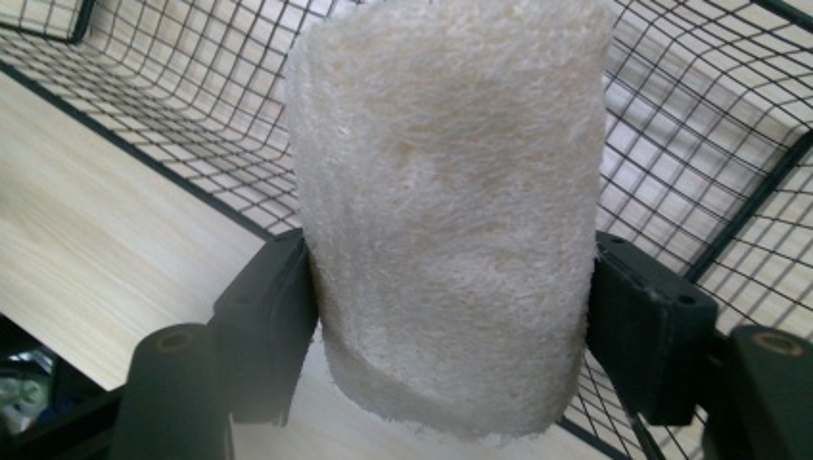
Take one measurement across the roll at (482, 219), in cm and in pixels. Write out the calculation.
Physical size: about 5.3 cm
Endpoints: (301, 219), (595, 219)
Size in pixels = 595 - 301 = 294 px
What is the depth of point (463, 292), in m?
0.071
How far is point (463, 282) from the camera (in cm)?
7.1
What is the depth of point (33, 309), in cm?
30.1
